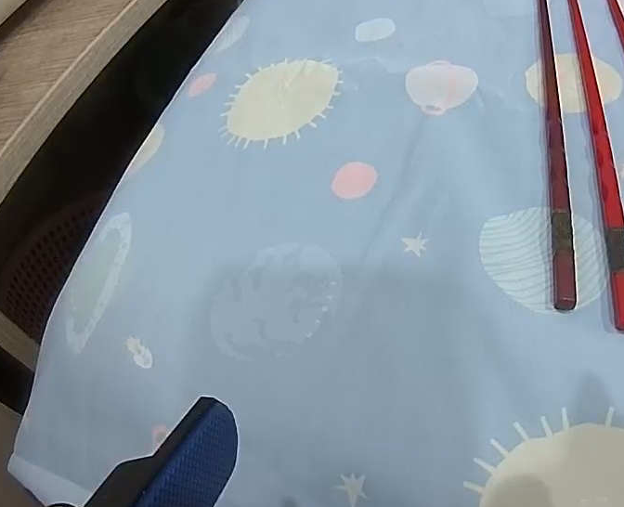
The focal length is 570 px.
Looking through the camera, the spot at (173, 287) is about 24.1 centimeters away.
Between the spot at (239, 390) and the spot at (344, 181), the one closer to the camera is the spot at (239, 390).
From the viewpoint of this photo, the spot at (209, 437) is 10.9 centimeters away.
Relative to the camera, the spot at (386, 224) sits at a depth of 22.3 centimeters.
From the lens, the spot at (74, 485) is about 21.8 centimeters away.
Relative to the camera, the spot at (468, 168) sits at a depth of 22.7 centimeters.
